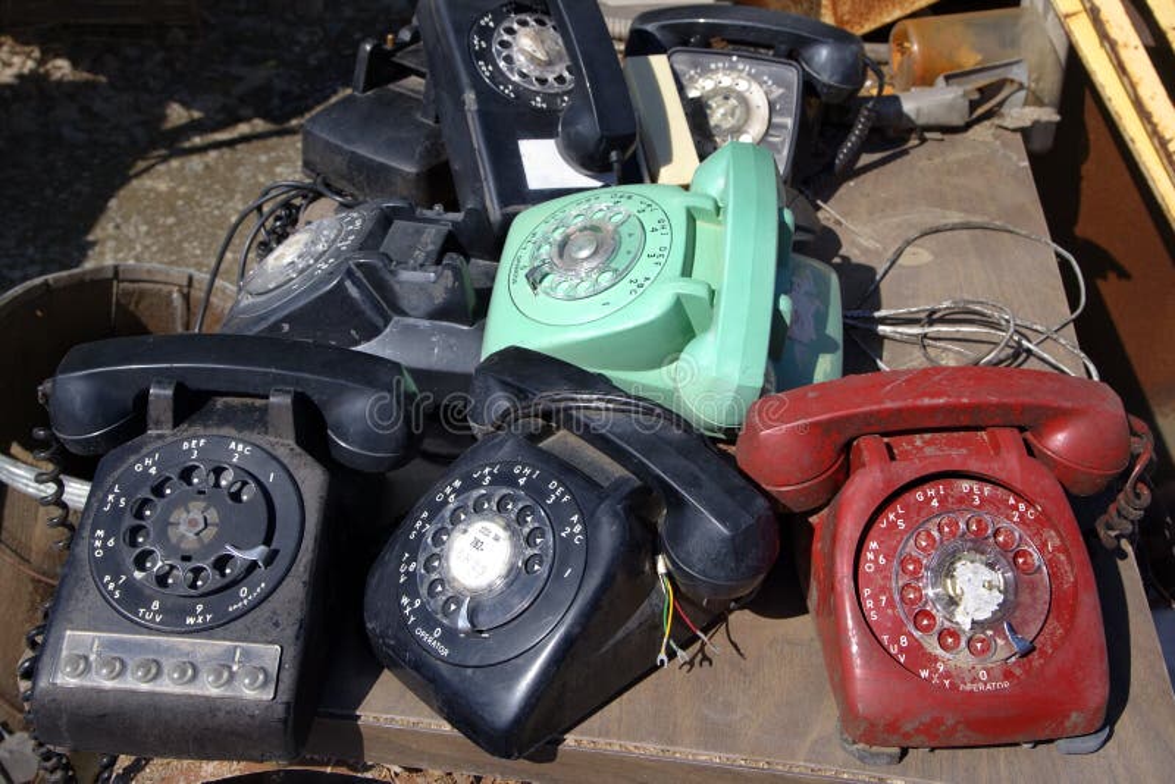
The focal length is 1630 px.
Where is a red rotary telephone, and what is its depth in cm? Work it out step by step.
Position in the image: (949, 549)
Edge pixels: (893, 373), (1011, 740)
Span in pixels = √((1011 - 893)² + (740 - 373)²) = 386 px
True span ≈ 20.8 cm
Depth = focal length · true span / span in pixels = 1630 · 20.8 / 386 = 87.8 cm
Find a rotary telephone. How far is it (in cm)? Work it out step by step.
Position in the image: (204, 538)
Edge pixels: (140, 755), (266, 338)
Span in pixels = √((266 - 140)² + (755 - 338)²) = 436 px
True span ≈ 24.2 cm
Depth = focal length · true span / span in pixels = 1630 · 24.2 / 436 = 90.5 cm
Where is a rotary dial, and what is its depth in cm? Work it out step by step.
Position in the image: (958, 580)
Edge pixels: (956, 479), (958, 687)
Span in pixels = √((958 - 956)² + (687 - 479)²) = 208 px
True span ≈ 11.2 cm
Depth = focal length · true span / span in pixels = 1630 · 11.2 / 208 = 87.8 cm
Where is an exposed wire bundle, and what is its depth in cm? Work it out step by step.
Position in the image: (971, 317)
Edge pixels: (848, 311), (1071, 323)
Span in pixels = √((1071 - 848)² + (323 - 311)²) = 223 px
True span ≈ 15.3 cm
Depth = focal length · true span / span in pixels = 1630 · 15.3 / 223 = 111.8 cm
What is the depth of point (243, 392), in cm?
94.5
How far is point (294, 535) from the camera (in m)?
0.90
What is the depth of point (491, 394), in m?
0.91
